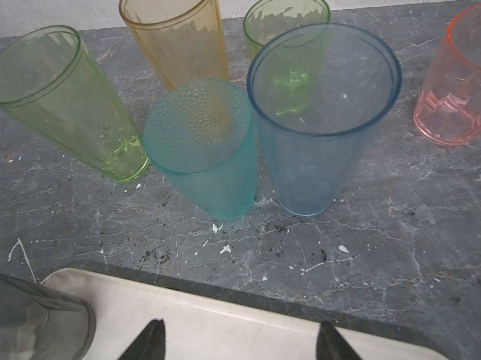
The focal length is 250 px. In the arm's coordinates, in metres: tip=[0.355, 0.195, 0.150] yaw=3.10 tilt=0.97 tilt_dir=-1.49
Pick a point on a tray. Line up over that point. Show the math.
Tray: pixel (239, 351)
Where the gripper would land: (264, 331)
Gap right in the picture ≈ -0.022 m
Gap up in the picture ≈ -0.014 m
Picture right, in the arm's axes = (cos(yaw), sin(yaw)) = (cos(3.10), sin(3.10)) = (-0.999, 0.042)
Picture up, in the arm's axes = (-sin(yaw), cos(yaw)) = (-0.042, -0.999)
Move = gap right * picture right + gap up * picture up = -0.022 * (-0.999, 0.042) + (-0.014) * (-0.042, -0.999) = (0.023, 0.013) m
New position = tip + move = (0.355, 0.195) + (0.023, 0.013) = (0.378, 0.208) m
Length of the move = sqrt(0.023^2 + 0.013^2) = 0.026 m
Lined up to begin with (within 0.02 m)? 0.026 >= 0.02, so no
